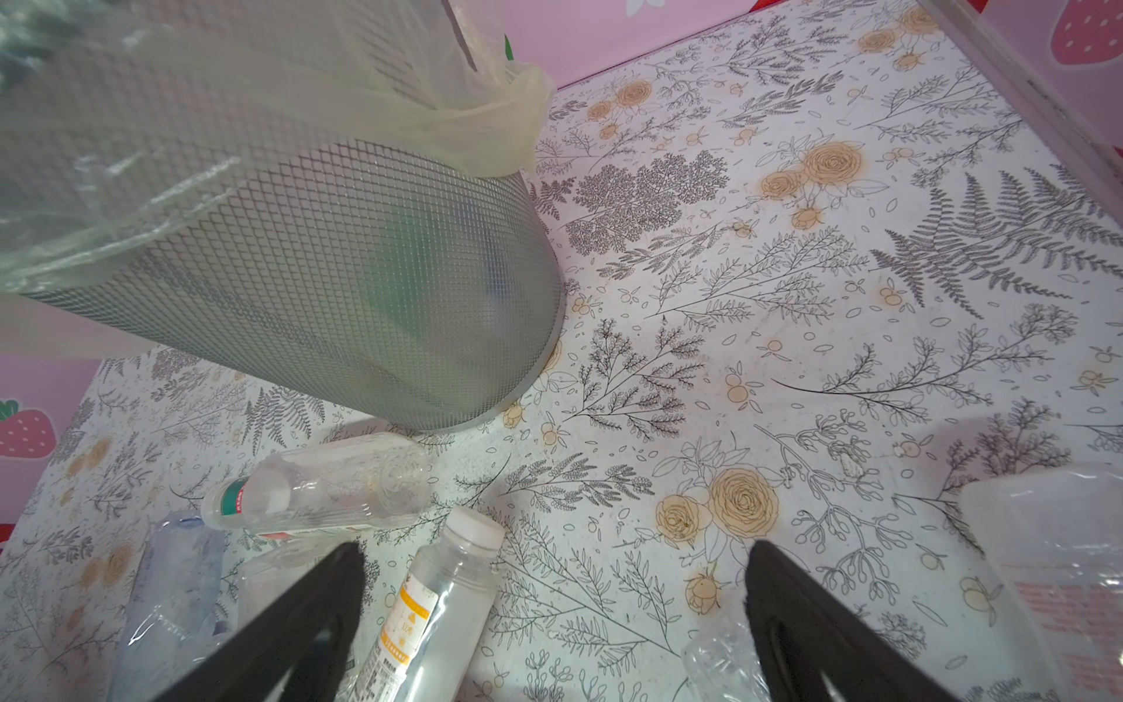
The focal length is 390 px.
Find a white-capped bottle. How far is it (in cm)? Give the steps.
Pixel: (427, 642)
Endpoints: (397, 598), (479, 637)
Span in pixels = sqrt((479 - 397)^2 + (637 - 598)^2) = 91 px
Physical span: about 5.5 cm
Depth = focal length * physical span / span in pixels = 390 * 5.5 / 91 = 23.6 cm
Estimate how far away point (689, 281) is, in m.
0.33
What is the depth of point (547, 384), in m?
0.33
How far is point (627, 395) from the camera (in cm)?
30.3
